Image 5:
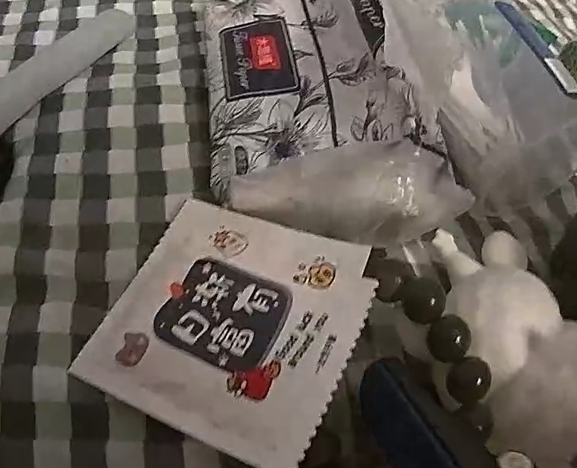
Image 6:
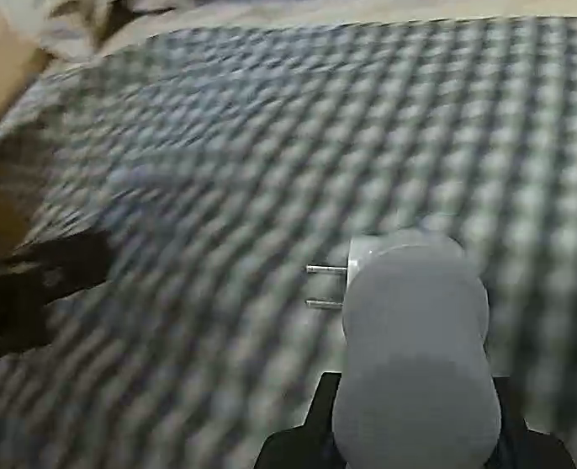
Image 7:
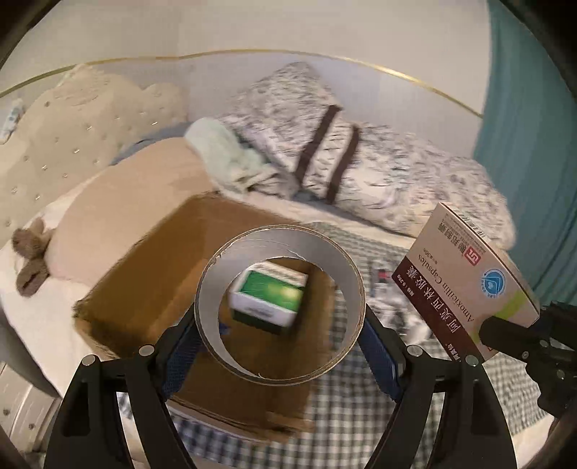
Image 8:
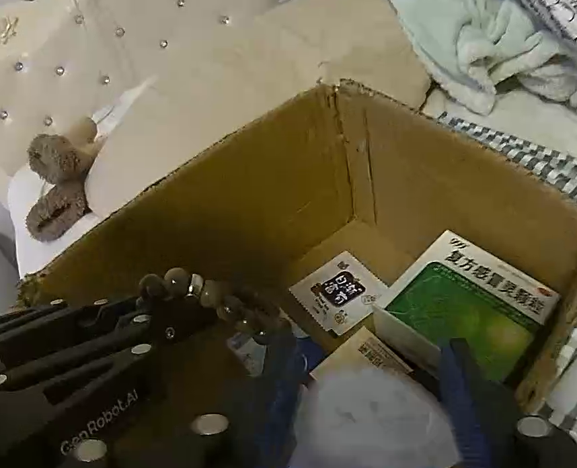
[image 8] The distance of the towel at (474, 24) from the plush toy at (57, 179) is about 61.7 centimeters.
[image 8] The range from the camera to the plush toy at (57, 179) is 53.8 centimeters.
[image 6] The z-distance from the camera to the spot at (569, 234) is 18.2 centimeters.
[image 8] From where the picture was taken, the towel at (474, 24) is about 46.1 centimeters away.
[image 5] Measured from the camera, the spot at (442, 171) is 13.5 centimeters away.
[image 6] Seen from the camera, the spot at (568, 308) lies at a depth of 16.3 centimeters.
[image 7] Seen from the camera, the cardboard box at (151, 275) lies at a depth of 26.2 centimeters.
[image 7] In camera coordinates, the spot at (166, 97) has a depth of 104.9 centimeters.
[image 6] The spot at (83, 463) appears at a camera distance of 20.0 centimeters.
